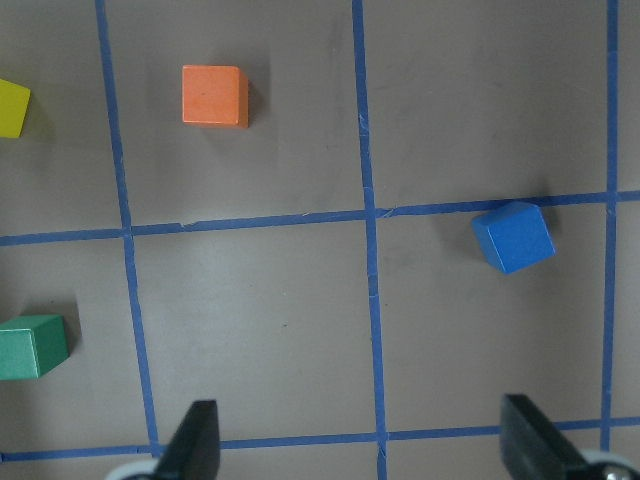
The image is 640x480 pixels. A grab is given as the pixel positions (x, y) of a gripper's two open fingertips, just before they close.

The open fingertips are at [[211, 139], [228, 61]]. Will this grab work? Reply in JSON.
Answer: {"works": true}

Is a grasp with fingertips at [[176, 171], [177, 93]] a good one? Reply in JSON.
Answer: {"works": false, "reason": "slips"}

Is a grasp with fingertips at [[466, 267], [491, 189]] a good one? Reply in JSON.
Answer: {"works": false, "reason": "slips"}

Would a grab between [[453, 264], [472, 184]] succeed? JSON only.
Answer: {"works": false, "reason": "slips"}

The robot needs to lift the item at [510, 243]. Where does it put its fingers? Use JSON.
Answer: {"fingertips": [[496, 273], [518, 195]]}

